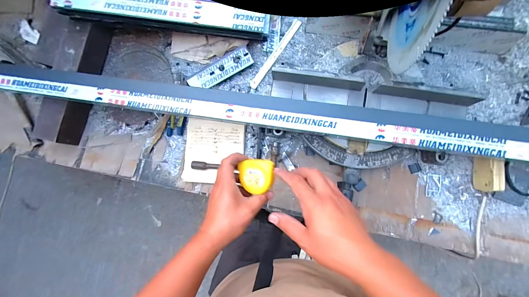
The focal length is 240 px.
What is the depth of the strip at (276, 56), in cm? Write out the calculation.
Edges: (299, 20), (251, 88)
Real size ≈ 24.9 cm
Apparent size = √((299 − 251)² + (88 − 20)²) = 83 px
Distance = focal length × real size / apparent size = 240 × 24.9 / 83 = 72.0 cm
